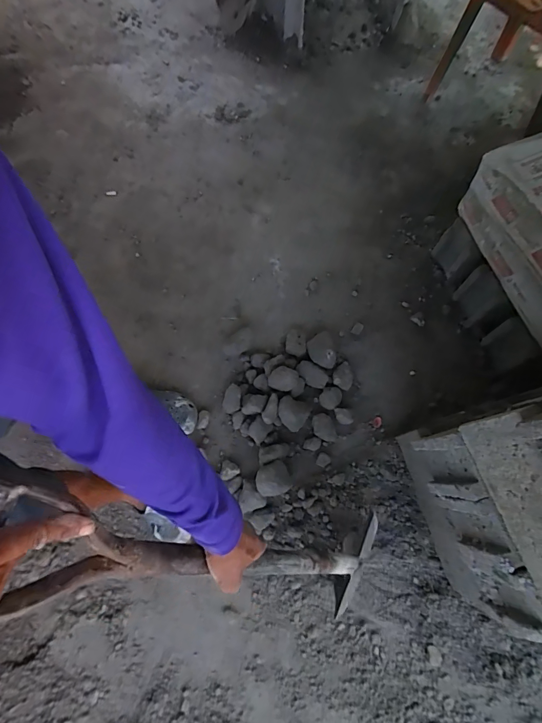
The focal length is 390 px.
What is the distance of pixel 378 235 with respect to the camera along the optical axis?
1389 millimetres

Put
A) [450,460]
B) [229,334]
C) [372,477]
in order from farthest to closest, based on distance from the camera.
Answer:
[229,334], [372,477], [450,460]

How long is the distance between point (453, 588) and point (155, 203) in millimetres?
1522

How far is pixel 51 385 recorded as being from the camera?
0.733 ft

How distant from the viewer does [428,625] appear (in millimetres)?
1005

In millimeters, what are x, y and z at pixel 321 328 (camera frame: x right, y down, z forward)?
(160, -103, 1229)

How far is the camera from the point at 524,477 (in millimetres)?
586

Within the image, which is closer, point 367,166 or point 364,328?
point 364,328

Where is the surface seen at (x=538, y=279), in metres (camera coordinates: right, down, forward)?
(0.643, -0.197, 0.932)

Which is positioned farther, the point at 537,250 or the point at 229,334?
the point at 229,334

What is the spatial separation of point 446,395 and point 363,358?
0.28 meters

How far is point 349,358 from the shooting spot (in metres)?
1.23

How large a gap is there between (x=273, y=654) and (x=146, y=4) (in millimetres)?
2594

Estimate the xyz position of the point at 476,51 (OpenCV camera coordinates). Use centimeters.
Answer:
(96.5, -145.6, 181.7)

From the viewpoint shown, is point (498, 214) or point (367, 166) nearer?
point (498, 214)

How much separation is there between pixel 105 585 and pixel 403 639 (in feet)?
2.62

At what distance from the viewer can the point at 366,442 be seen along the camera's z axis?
3.717 feet

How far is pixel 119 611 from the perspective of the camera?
101.9cm

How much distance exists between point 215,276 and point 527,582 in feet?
3.63

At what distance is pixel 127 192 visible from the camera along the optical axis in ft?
4.61

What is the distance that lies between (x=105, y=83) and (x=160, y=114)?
346 millimetres

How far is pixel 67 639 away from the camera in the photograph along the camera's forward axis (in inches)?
39.12

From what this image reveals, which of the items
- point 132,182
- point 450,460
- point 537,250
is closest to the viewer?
point 450,460
